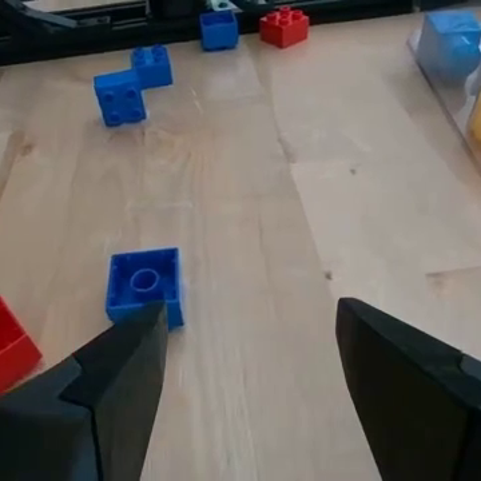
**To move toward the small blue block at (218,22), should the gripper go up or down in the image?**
up

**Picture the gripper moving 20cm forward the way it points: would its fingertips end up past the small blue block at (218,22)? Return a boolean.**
false

